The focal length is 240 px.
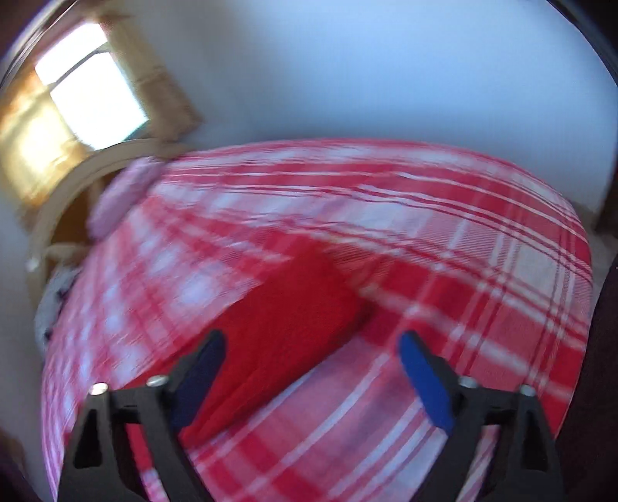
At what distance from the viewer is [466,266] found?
0.574 ft

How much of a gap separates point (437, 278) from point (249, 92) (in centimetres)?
189.3

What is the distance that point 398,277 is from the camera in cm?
19.5

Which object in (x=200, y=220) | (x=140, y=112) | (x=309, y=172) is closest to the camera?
(x=309, y=172)

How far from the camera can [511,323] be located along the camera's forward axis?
129 mm

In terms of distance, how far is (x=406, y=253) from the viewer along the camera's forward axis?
8.17 inches

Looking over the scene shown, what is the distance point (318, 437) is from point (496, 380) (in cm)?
13.1

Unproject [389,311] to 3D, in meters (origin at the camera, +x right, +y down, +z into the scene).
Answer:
(0.061, 0.036, 0.178)

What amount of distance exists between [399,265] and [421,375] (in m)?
0.131

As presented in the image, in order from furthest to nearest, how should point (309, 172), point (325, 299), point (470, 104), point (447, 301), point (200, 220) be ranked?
point (470, 104), point (200, 220), point (309, 172), point (325, 299), point (447, 301)

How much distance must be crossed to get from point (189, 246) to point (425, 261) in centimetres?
38.6

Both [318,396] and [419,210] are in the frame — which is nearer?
[318,396]

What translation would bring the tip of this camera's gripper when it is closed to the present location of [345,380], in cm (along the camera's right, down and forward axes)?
(2.3, 4.6, 2.7)

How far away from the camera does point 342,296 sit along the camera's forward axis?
198mm

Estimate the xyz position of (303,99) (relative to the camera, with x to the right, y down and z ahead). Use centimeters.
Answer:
(-5.0, -103.6, 121.5)

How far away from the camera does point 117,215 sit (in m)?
0.891

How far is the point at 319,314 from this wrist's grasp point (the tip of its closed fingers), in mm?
67

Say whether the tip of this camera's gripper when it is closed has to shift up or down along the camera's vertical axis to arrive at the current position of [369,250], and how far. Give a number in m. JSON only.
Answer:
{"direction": "up", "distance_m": 0.051}

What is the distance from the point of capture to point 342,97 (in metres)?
1.047

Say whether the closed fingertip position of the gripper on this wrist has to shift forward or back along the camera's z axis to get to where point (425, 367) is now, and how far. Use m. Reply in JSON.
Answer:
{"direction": "back", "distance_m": 0.049}

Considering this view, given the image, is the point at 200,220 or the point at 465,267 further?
the point at 200,220

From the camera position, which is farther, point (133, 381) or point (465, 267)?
point (133, 381)

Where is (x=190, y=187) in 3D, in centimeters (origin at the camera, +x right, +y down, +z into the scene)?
(-37.8, -24.4, 64.7)

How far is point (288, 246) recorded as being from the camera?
280 millimetres

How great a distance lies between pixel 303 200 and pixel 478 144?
38.18 inches

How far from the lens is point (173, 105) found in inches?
45.67

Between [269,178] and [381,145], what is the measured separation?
22.6cm
